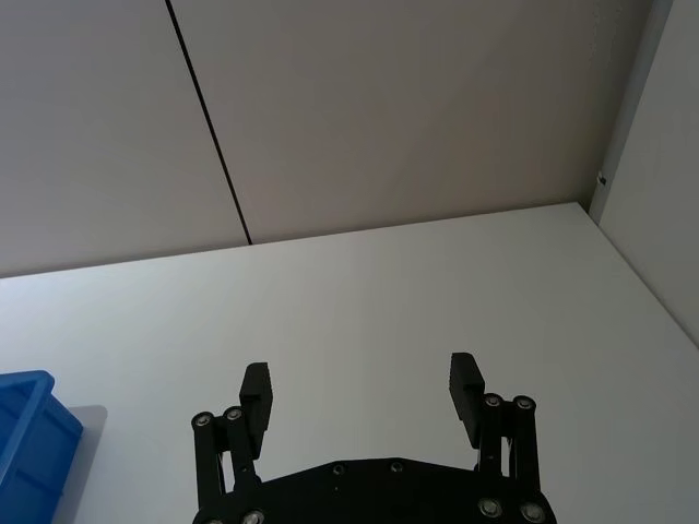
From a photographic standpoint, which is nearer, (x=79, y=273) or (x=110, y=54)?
(x=110, y=54)

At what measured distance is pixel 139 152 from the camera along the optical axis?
471mm

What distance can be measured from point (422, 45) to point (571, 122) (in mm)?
194

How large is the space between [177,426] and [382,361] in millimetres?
191

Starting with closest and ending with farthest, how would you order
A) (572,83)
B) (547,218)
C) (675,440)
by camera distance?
(675,440)
(572,83)
(547,218)

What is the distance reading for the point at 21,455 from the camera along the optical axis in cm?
29.8

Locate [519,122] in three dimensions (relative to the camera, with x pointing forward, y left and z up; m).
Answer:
(0.470, -0.190, 0.153)

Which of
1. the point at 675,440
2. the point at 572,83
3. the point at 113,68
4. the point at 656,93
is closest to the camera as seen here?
the point at 675,440

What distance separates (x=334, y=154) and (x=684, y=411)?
15.62 inches

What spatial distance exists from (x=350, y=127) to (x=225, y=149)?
0.139m

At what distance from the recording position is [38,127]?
17.56 inches

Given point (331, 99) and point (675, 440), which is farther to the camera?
point (331, 99)

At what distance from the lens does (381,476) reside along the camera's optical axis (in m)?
0.108

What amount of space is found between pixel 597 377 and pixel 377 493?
0.337 metres

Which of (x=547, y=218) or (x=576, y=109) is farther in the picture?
(x=547, y=218)

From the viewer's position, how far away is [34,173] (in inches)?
18.88

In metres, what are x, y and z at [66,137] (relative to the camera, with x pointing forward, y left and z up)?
(0.455, 0.300, 0.134)

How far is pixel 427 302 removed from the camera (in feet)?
1.469

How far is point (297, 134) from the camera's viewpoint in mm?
468

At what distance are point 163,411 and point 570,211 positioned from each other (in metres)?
0.507

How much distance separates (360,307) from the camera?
1.489ft

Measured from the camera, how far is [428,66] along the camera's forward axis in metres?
0.426

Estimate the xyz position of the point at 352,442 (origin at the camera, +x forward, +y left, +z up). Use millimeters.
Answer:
(347, -4, -146)
